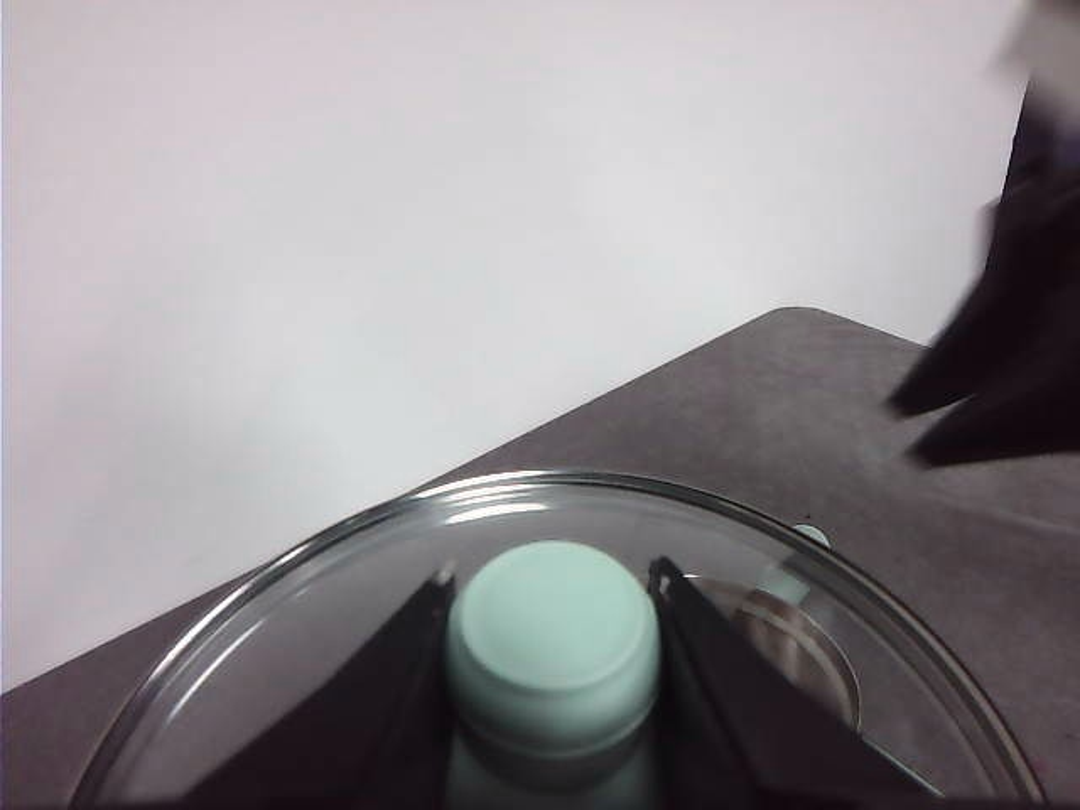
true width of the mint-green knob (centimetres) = 2.7
